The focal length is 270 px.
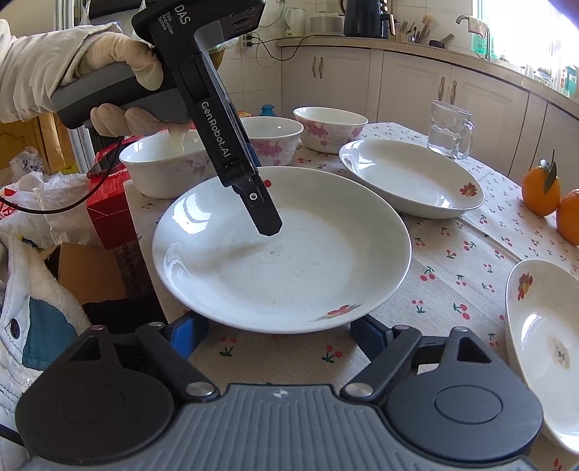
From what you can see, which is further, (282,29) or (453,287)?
(282,29)

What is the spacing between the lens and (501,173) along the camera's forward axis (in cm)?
81.8

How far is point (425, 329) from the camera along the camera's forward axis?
0.507 feet

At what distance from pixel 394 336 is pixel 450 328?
95 mm

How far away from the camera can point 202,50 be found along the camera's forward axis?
0.134 m

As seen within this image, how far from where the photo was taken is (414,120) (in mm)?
1080

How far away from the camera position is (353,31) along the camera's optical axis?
3.514 ft

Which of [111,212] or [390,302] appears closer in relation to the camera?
[390,302]

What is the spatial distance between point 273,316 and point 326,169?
239 millimetres

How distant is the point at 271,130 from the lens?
0.345m

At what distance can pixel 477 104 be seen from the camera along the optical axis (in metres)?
0.778

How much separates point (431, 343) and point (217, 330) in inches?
4.61

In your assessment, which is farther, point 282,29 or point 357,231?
point 282,29

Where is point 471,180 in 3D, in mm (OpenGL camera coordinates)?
(241, 86, -269)

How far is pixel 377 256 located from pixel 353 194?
59 millimetres

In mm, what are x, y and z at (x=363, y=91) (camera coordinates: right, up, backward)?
(455, 856, -1235)

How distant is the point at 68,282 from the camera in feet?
1.482

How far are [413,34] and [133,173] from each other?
68.30 inches

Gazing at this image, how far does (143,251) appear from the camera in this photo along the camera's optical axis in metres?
0.207

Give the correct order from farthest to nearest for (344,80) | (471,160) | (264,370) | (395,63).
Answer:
(344,80) → (395,63) → (471,160) → (264,370)

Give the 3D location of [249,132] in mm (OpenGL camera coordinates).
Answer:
(-42, 161, -347)

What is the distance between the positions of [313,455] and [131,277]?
32.29 inches

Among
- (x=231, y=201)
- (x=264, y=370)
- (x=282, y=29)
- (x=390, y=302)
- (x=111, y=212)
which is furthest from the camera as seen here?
(x=282, y=29)
